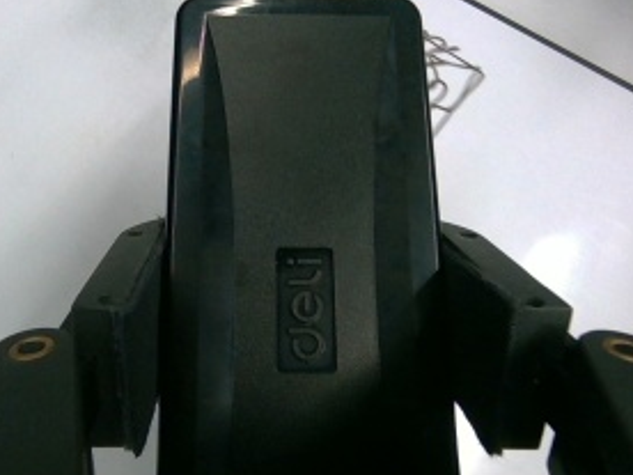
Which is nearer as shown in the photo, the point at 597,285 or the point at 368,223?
the point at 368,223

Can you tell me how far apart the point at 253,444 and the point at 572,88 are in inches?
9.21

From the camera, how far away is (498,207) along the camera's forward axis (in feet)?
0.69

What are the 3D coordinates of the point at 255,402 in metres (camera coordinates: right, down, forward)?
(-0.009, 0.024, 0.073)

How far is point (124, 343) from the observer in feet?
0.20

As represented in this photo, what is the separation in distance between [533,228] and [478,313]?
0.491 ft

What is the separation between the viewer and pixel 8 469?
43 millimetres

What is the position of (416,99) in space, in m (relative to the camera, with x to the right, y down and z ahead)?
(0.016, -0.023, 0.086)

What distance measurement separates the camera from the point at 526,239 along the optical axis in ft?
0.68

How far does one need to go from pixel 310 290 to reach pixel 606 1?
282 mm

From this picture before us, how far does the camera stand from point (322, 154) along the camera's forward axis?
0.08 metres

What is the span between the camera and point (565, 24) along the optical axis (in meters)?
0.27

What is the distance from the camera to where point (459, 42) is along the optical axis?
0.791ft

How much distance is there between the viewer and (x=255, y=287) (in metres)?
0.08

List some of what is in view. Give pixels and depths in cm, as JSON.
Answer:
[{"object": "black Deli eraser", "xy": [299, 260], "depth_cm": 7.8}]

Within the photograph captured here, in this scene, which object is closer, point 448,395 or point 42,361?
point 42,361

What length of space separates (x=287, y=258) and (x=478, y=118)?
0.572 feet

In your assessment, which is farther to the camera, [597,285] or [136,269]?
[597,285]
